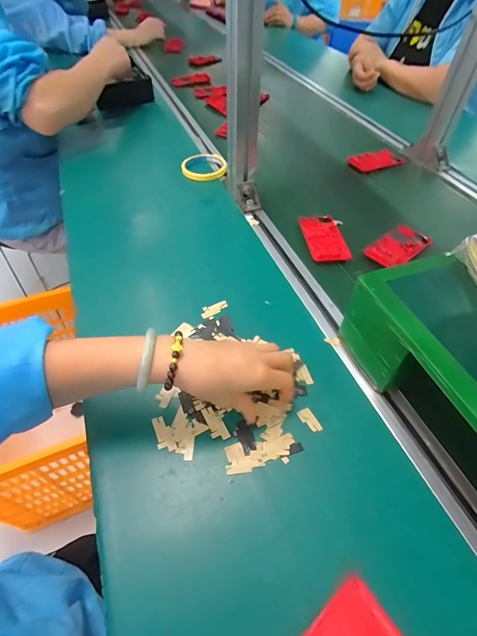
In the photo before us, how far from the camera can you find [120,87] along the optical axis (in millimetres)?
841

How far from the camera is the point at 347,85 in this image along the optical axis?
3.429 ft

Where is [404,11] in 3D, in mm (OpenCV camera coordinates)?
(499, -922, 1025)

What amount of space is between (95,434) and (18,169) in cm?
76.8

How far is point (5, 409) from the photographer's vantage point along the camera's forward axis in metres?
0.28

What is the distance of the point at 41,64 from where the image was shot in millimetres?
667

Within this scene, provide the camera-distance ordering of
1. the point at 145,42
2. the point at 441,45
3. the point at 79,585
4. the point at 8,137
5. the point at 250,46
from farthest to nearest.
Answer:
1. the point at 145,42
2. the point at 441,45
3. the point at 8,137
4. the point at 250,46
5. the point at 79,585

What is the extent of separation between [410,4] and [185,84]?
70.6cm

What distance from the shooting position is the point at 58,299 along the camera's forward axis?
92.0 centimetres

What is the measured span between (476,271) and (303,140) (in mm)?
1283

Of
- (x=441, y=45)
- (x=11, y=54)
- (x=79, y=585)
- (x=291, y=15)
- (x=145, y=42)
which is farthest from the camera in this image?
(x=291, y=15)

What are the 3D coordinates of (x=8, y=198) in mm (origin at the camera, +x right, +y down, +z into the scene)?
(-559, -290, 830)

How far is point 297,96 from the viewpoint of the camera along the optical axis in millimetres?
1311

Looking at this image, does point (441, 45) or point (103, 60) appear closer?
point (103, 60)

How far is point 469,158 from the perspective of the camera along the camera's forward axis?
87.2 centimetres

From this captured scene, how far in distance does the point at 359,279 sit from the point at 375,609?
0.940ft

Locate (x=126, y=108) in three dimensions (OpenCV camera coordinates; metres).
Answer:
(-0.290, -0.541, 0.883)

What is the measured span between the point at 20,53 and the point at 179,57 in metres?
0.92

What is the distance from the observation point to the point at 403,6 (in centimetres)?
102.3

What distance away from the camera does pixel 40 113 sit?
0.69 m

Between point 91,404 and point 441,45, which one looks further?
point 441,45

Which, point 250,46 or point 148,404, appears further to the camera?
point 250,46

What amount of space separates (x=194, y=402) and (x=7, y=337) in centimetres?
19.1
